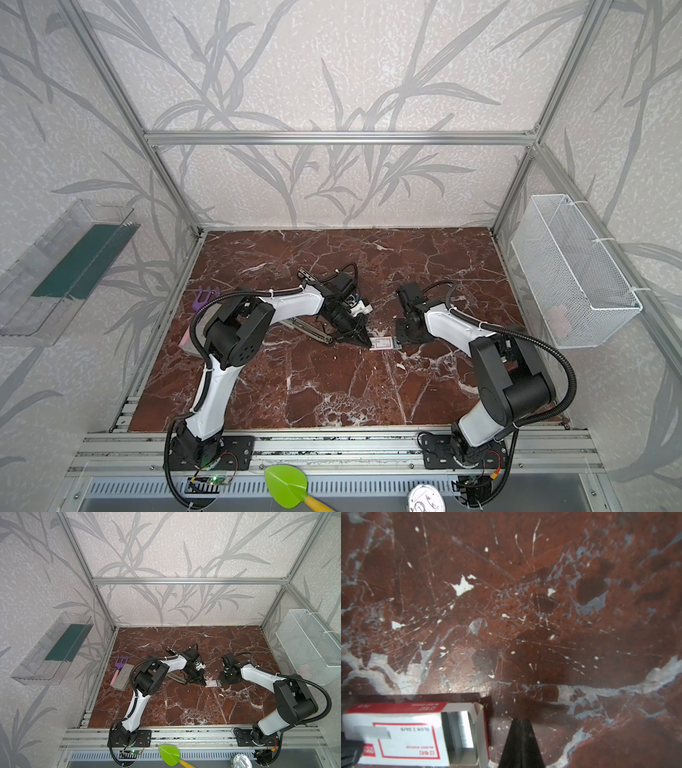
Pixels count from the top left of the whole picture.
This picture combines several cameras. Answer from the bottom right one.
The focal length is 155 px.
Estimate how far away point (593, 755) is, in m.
0.109
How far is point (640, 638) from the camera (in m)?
0.091
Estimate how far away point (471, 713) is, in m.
0.098
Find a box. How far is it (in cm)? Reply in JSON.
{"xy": [407, 734], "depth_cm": 10.1}
